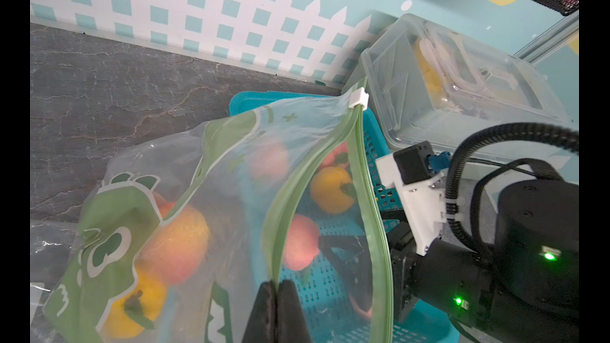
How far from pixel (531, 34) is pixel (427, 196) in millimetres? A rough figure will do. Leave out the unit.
722
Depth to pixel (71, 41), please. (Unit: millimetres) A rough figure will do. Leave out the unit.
372
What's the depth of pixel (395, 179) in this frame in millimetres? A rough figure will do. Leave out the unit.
252
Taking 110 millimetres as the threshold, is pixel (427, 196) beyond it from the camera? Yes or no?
Yes.
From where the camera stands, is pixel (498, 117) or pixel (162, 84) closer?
pixel (162, 84)
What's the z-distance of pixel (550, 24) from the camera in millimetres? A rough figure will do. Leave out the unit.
673
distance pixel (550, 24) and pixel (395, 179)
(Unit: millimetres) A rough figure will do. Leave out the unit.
739
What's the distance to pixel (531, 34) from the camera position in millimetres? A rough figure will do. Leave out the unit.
689
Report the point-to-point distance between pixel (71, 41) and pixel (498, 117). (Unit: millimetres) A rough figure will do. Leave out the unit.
726
